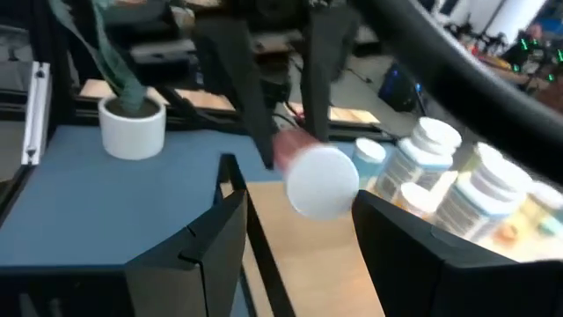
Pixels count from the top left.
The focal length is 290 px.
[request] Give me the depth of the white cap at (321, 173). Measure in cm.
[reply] Depth: 9.8cm.
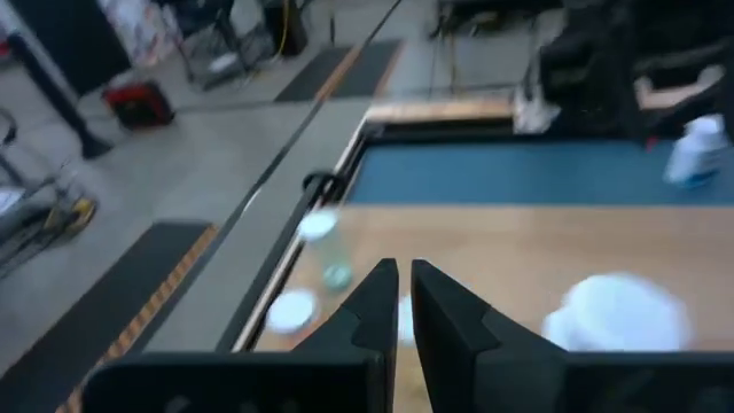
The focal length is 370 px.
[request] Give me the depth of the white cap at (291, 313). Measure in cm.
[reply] Depth: 19.8cm.
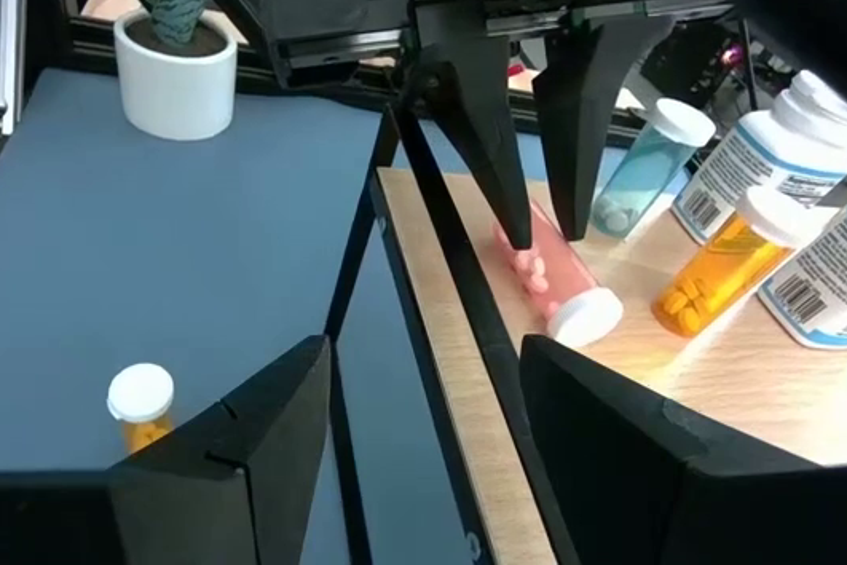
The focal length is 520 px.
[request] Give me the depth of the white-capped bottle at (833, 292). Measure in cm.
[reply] Depth: 20.9cm.
